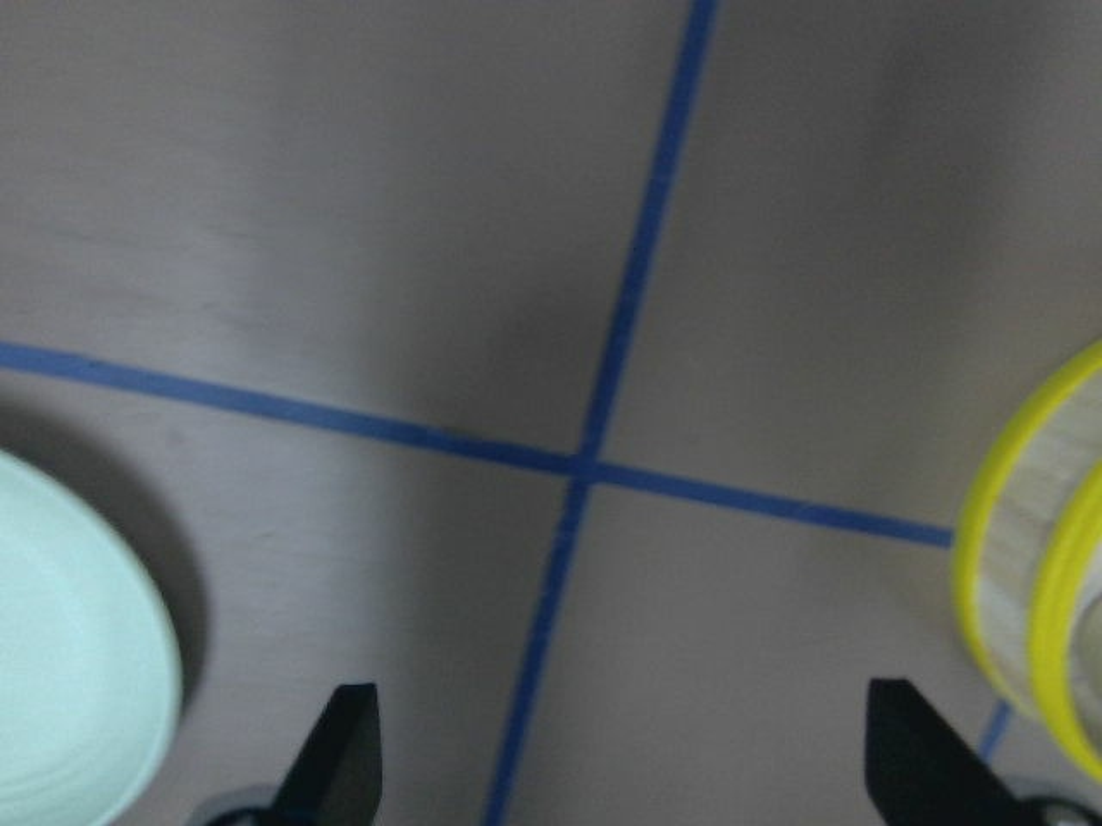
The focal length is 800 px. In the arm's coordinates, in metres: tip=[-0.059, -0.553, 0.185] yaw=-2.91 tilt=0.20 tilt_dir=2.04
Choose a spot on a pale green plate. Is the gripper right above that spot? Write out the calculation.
Pale green plate: pixel (90, 654)
Spot straight below the gripper: (563, 421)
Gap right in the image: about -0.212 m
Gap up in the image: about -0.100 m
Image right, in the arm's axes = (cos(yaw), sin(yaw)) = (cos(-2.91), sin(-2.91)) = (-0.973, -0.230)
Image up, in the arm's axes = (-sin(yaw), cos(yaw)) = (0.230, -0.973)
Move = gap right * image right + gap up * image up = -0.212 * (-0.973, -0.230) + (-0.100) * (0.230, -0.973) = (0.183, 0.146) m
Goal = tip + move = (-0.059, -0.553) + (0.183, 0.146) = (0.124, -0.407) m
Distance to move = sqrt(0.183^2 + 0.146^2) = 0.234 m
Lined up (within 0.02 m)? 0.234 >= 0.02, so no
